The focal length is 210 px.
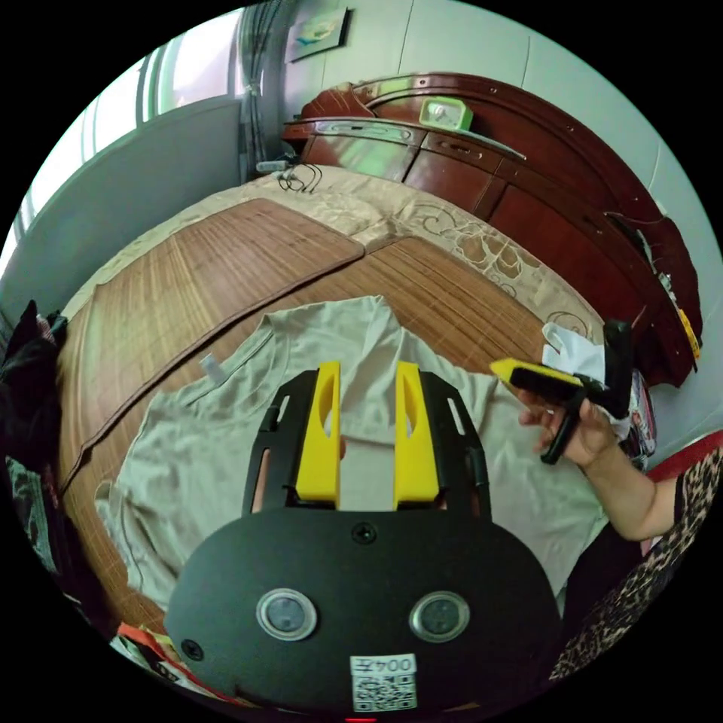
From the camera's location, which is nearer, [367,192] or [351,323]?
[351,323]

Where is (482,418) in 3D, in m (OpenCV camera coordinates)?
(0.183, 0.077, 0.293)

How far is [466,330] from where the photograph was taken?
0.404 m

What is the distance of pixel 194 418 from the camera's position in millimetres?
252

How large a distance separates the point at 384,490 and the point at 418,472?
0.217 meters

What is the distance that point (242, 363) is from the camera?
30.0 centimetres

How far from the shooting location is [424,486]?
62mm

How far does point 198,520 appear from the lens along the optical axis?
0.189 metres

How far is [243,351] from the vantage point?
1.028 feet

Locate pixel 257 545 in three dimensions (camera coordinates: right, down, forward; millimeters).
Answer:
(-28, 46, 40)

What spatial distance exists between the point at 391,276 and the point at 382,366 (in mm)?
249

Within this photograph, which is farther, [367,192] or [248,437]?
[367,192]

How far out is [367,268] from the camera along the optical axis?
46.7cm

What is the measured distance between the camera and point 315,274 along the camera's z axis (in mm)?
429

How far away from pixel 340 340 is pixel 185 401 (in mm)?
273

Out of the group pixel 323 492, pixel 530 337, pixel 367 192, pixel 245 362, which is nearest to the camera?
pixel 323 492

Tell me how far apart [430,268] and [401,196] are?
38.8 cm

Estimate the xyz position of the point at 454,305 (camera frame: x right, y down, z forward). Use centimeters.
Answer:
(20.2, -14.0, 43.8)

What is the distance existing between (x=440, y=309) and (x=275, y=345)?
335 mm

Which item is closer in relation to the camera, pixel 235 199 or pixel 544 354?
pixel 544 354

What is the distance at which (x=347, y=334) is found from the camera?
35.5 centimetres

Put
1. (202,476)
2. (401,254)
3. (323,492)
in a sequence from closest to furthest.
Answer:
(323,492)
(202,476)
(401,254)

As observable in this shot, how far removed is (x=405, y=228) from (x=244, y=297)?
527mm
